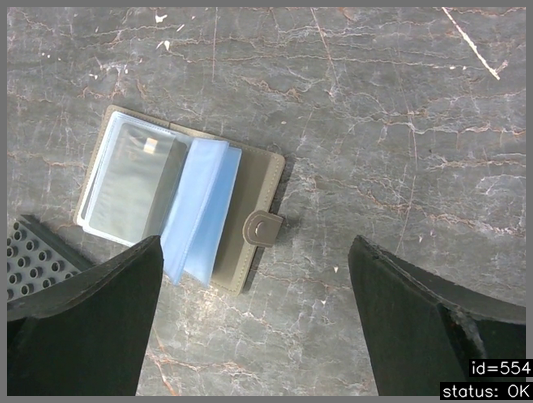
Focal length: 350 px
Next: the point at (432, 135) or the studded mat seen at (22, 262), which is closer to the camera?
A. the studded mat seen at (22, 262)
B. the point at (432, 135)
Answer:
B. the point at (432, 135)
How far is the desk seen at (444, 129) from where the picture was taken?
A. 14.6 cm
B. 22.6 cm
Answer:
B. 22.6 cm
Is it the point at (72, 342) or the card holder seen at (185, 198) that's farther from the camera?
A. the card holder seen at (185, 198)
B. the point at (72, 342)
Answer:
A. the card holder seen at (185, 198)
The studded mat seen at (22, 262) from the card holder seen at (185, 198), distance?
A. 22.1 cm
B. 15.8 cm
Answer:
B. 15.8 cm
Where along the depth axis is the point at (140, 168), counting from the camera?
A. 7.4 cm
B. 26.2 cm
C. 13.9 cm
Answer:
B. 26.2 cm
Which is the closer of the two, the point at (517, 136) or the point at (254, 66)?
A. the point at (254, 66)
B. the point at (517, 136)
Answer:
B. the point at (517, 136)
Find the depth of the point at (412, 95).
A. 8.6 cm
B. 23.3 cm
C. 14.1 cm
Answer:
B. 23.3 cm
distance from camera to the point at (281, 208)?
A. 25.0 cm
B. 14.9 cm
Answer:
A. 25.0 cm
